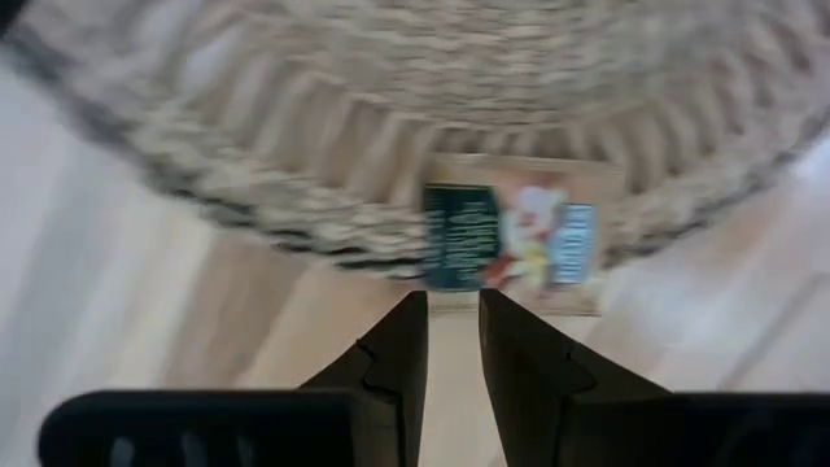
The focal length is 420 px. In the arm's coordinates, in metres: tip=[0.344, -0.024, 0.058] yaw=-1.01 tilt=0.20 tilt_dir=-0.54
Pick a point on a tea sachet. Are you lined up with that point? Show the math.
Tea sachet: pixel (511, 234)
Where the gripper would land: (416, 246)
Offset right in the picture: about 0.040 m
Offset up in the picture: about 0.004 m
Picture right, in the arm's axes = (cos(yaw), sin(yaw)) = (cos(-1.01), sin(-1.01)) = (0.532, -0.847)
Picture up, in the arm's axes = (-sin(yaw), cos(yaw)) = (0.847, 0.532)
Move = offset right * picture right + offset up * picture up = 0.040 * (0.532, -0.847) + 0.004 * (0.847, 0.532) = (0.025, -0.032) m
New position = tip + move = (0.344, -0.024) + (0.025, -0.032) = (0.369, -0.056) m
Distance to move = sqrt(0.025^2 + (-0.032)^2) = 0.041 m
Lined up (within 0.02 m)? 0.041 >= 0.02, so no
